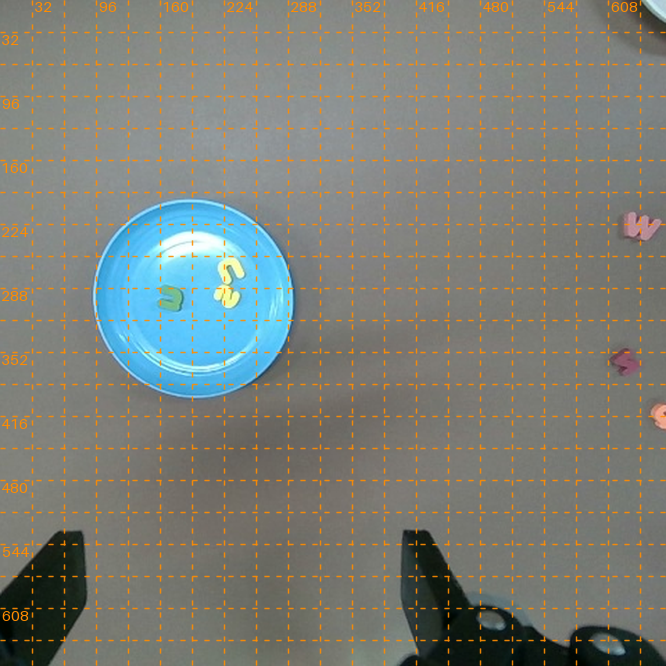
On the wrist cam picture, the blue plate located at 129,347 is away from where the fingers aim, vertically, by 0.02 m up.
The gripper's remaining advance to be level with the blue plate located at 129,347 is 0.39 m.
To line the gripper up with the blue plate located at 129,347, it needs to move 0.14 m to the left.
